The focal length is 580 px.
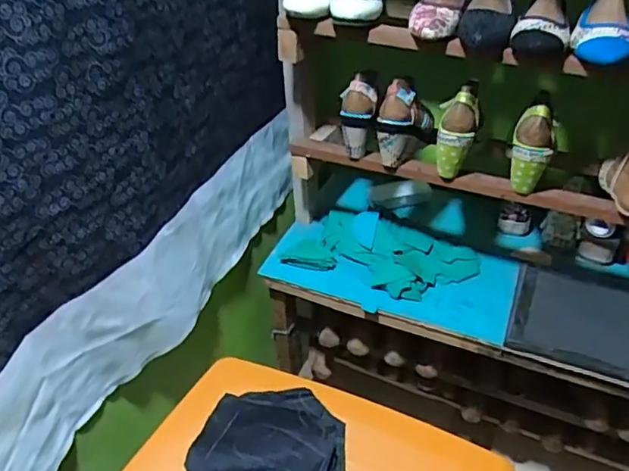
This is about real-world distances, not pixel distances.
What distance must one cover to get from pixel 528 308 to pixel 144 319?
28.26 inches

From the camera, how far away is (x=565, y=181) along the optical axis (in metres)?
1.196

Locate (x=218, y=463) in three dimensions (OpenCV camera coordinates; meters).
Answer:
(-0.127, 0.303, 0.765)

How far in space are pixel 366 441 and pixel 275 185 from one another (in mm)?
700

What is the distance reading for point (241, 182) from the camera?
47.05 inches

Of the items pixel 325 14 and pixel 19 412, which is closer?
pixel 19 412

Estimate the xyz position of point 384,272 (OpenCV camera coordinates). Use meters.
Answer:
(0.146, 0.078, 1.197)

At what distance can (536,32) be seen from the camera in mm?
817

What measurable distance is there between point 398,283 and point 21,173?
2.411 feet

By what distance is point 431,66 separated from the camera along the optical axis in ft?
3.233

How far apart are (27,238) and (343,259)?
0.674 m

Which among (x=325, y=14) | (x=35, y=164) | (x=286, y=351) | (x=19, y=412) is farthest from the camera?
(x=286, y=351)

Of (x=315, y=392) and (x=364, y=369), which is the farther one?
(x=364, y=369)

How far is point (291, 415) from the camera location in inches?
32.60

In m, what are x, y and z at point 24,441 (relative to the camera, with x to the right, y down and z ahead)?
(-0.400, 0.284, 0.796)

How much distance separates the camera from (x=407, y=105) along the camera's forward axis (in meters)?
0.998

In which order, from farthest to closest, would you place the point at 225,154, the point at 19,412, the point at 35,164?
the point at 225,154
the point at 19,412
the point at 35,164

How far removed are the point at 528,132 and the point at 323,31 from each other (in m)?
0.380

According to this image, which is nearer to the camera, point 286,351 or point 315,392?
point 315,392

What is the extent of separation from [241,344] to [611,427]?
83.1 centimetres

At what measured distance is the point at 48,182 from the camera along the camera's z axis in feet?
2.368

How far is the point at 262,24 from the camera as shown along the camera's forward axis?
1.100 metres

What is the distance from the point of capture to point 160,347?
1024mm
